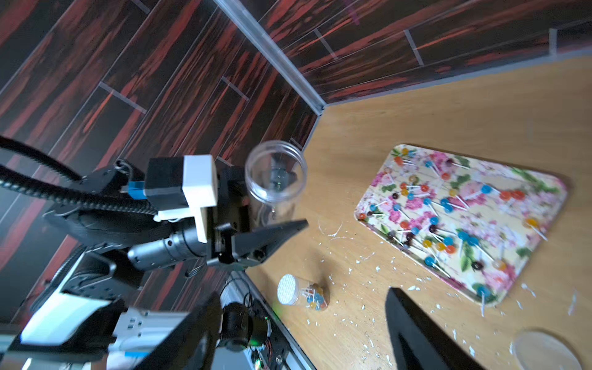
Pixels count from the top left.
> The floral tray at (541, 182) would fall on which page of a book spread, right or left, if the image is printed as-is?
Right.
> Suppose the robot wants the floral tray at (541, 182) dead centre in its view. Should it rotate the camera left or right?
Right.
